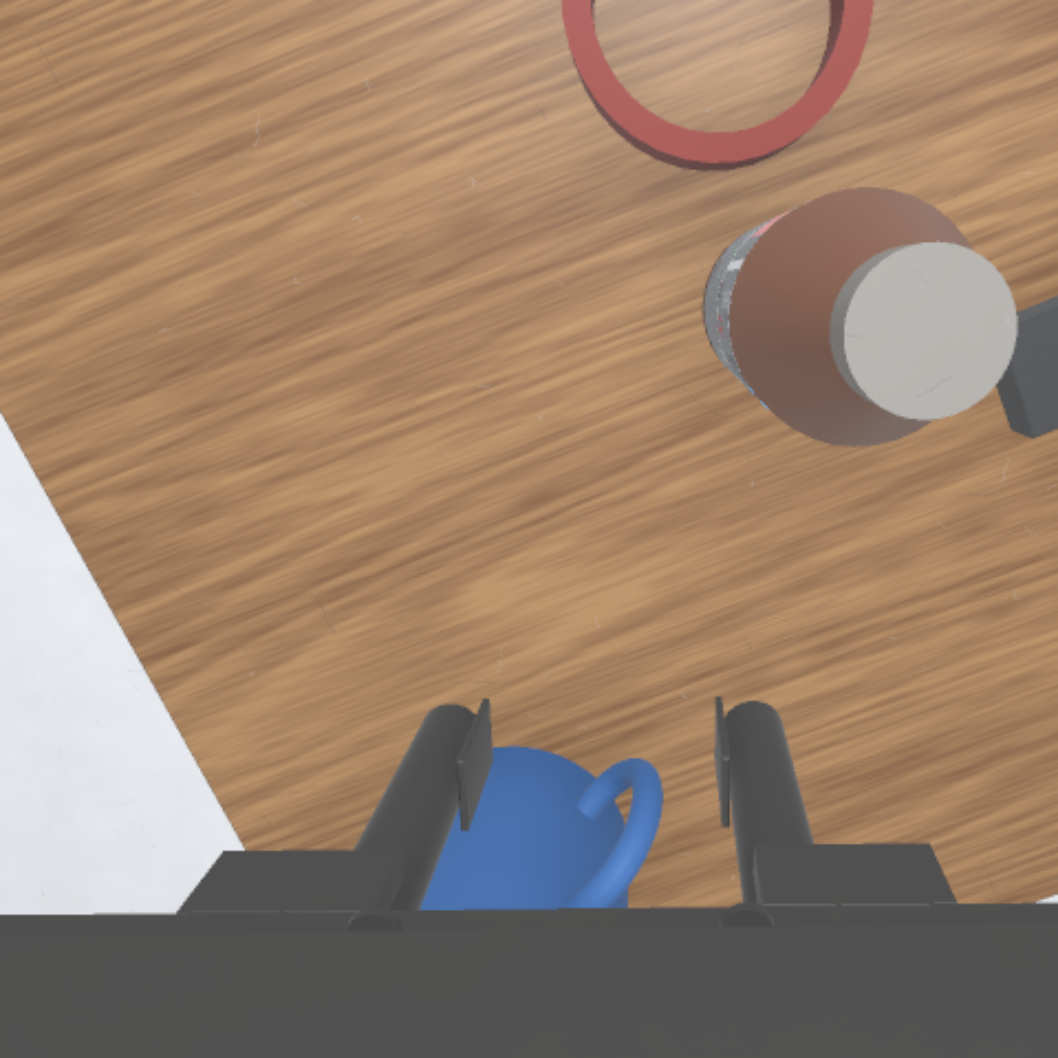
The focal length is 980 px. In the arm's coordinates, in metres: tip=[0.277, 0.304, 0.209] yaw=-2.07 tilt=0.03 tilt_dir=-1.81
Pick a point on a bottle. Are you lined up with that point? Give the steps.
Bottle: at (884, 318)
Going straight down, the gripper lands at: (624, 473)
Error right in the image ≈ 0.048 m
Error up in the image ≈ 0.060 m
Image right, in the arm's axes = (cos(yaw), sin(yaw)) = (cos(-2.07), sin(-2.07)) = (-0.479, -0.878)
Image up, in the arm's axes = (-sin(yaw), cos(yaw)) = (0.878, -0.479)
Move = error right × image right + error up × image up = 0.048 × (-0.479, -0.878) + 0.060 × (0.878, -0.479) = (0.030, -0.071) m
New position = tip + move = (0.277, 0.304) + (0.030, -0.071) = (0.307, 0.233) m
Distance to move = √(0.030² + (-0.071)²) = 0.077 m
Lined up (within 0.02 m)? 0.077 ≥ 0.02, so no
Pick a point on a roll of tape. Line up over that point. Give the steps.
Roll of tape: at (717, 146)
Going straight down, the gripper lands at: (624, 473)
Error right in the image ≈ 0.031 m
Error up in the image ≈ 0.107 m
Image right, in the arm's axes = (cos(yaw), sin(yaw)) = (cos(-2.07), sin(-2.07)) = (-0.479, -0.878)
Image up, in the arm's axes = (-sin(yaw), cos(yaw)) = (0.878, -0.479)
Move = error right × image right + error up × image up = 0.031 × (-0.479, -0.878) + 0.107 × (0.878, -0.479) = (0.079, -0.078) m
New position = tip + move = (0.277, 0.304) + (0.079, -0.078) = (0.356, 0.226) m
Distance to move = √(0.079² + (-0.078)²) = 0.111 m
Lined up before moving (within 0.02 m)? 0.111 ≥ 0.02, so no
